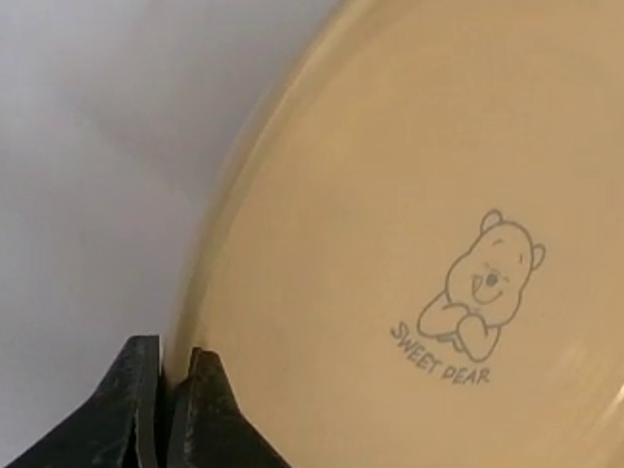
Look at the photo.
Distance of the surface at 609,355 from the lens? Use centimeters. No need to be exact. approx. 24cm
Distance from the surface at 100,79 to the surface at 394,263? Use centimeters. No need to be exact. approx. 15cm
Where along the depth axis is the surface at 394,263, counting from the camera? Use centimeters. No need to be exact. approx. 18cm
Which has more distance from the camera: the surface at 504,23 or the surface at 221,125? the surface at 221,125
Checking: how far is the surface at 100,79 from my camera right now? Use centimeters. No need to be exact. approx. 27cm
